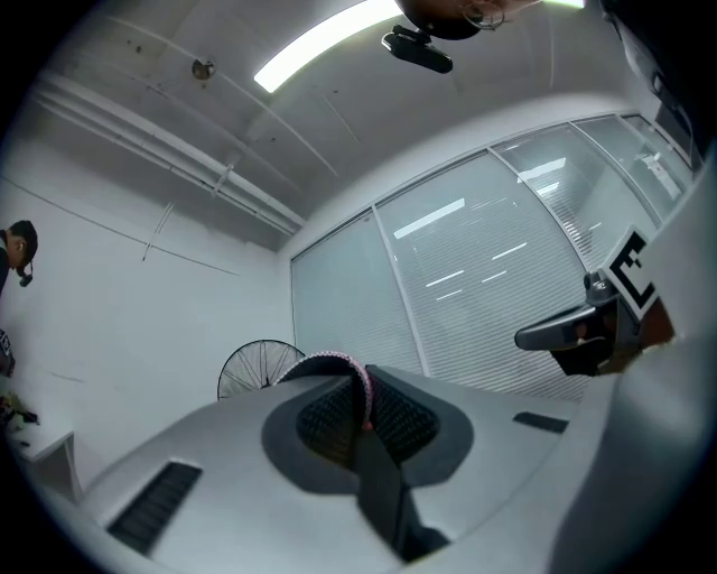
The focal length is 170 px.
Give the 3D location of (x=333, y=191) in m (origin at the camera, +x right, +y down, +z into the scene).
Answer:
(-0.265, -1.040, 1.666)

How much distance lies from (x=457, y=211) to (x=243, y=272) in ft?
6.088

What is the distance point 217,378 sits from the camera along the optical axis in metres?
0.926

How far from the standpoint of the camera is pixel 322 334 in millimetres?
1283

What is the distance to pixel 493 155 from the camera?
33.68 inches

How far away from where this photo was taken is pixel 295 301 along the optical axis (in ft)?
5.089

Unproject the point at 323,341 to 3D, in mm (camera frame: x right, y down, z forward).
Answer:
(-269, 418, 1262)

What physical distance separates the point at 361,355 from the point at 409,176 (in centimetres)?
141.3

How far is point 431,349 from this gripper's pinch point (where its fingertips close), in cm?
89.2

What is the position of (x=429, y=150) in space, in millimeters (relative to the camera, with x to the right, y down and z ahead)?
(612, -1170, 1148)

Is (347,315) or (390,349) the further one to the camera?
(347,315)

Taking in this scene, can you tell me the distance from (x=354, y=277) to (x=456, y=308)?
72.5cm

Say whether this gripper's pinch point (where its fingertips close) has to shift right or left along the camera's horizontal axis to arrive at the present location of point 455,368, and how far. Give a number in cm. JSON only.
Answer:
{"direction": "right", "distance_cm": 50.0}

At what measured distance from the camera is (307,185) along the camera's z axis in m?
2.013

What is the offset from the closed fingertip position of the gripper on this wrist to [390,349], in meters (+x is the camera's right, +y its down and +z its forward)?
(0.189, 0.322, 0.871)

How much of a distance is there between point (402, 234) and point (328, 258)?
2.185 feet

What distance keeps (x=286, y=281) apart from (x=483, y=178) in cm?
192.3

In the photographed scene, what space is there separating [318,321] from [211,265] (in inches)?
42.35

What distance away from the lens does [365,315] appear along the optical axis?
1.128m

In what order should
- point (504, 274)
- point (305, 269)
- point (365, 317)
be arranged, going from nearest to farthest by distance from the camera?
point (504, 274) → point (365, 317) → point (305, 269)

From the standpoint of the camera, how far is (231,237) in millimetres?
1460

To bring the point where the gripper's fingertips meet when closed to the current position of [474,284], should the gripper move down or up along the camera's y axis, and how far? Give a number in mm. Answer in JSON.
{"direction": "up", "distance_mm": 72}

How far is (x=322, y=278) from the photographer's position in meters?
1.434

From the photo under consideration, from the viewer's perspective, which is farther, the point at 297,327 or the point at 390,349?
the point at 297,327

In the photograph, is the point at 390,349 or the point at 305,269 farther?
the point at 305,269

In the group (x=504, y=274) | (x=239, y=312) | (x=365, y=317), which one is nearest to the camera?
(x=504, y=274)

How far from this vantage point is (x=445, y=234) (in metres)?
0.964
